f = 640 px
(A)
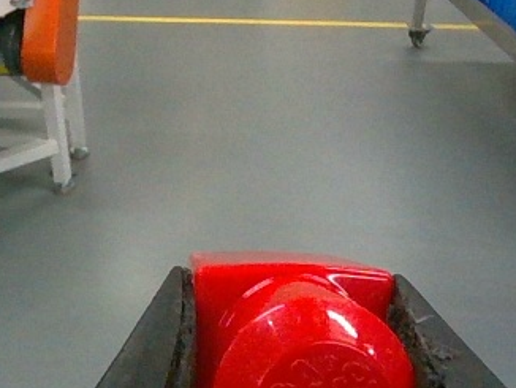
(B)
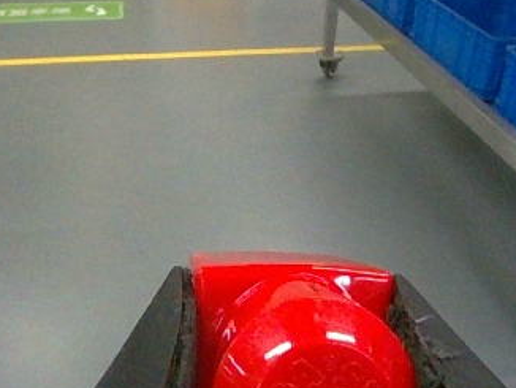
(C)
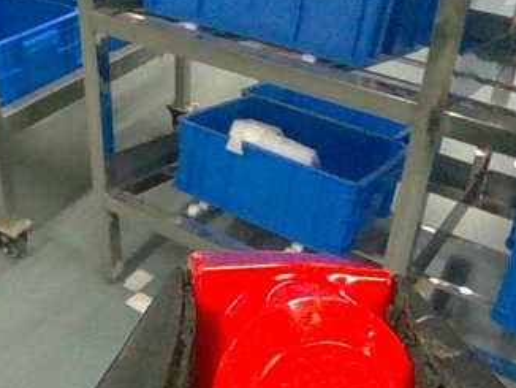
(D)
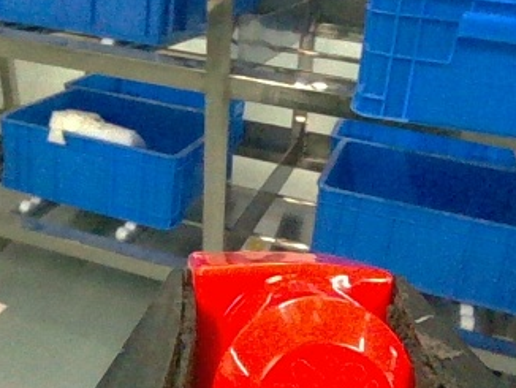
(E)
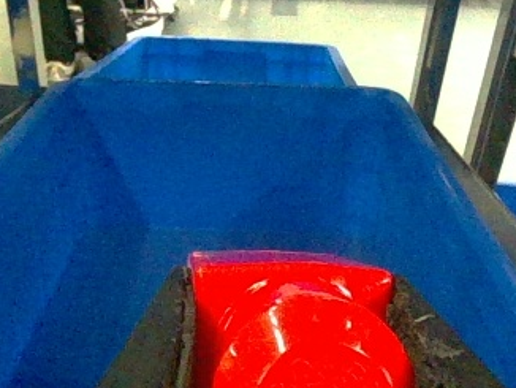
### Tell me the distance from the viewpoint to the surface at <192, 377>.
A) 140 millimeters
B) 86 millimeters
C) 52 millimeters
B) 86 millimeters

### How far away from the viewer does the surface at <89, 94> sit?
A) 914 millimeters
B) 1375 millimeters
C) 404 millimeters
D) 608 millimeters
D) 608 millimeters

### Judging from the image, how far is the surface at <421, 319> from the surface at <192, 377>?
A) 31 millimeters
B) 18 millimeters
A) 31 millimeters

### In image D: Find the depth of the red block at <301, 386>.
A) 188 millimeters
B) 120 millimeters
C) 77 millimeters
C) 77 millimeters

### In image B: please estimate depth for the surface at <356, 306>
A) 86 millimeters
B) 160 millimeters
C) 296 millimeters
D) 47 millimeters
A) 86 millimeters

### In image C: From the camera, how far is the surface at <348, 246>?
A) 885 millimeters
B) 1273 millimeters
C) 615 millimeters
B) 1273 millimeters

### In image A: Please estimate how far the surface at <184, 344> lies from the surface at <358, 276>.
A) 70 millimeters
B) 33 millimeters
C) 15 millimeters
B) 33 millimeters

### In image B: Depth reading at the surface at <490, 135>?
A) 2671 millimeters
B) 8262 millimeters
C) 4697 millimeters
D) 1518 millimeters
D) 1518 millimeters

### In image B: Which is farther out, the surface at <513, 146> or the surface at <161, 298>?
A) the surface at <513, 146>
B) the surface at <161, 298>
A) the surface at <513, 146>

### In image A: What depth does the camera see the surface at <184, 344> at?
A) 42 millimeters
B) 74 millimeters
B) 74 millimeters

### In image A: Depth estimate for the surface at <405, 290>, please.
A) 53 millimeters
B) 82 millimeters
B) 82 millimeters

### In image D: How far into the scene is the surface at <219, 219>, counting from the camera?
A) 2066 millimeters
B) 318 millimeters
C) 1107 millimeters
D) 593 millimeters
C) 1107 millimeters

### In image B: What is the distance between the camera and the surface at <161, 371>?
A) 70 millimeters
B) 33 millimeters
A) 70 millimeters

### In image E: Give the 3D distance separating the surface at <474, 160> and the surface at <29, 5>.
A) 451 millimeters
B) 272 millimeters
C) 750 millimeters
C) 750 millimeters

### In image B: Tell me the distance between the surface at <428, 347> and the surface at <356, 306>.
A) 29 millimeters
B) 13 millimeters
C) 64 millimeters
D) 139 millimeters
B) 13 millimeters

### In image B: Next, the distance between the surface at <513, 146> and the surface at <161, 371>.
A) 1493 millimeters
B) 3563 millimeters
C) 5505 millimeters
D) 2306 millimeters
A) 1493 millimeters

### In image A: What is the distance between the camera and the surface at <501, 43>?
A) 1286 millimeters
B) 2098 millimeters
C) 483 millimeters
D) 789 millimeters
B) 2098 millimeters

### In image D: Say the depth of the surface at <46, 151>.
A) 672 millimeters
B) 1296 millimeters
B) 1296 millimeters

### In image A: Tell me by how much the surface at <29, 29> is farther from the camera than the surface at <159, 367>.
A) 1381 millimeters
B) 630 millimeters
A) 1381 millimeters

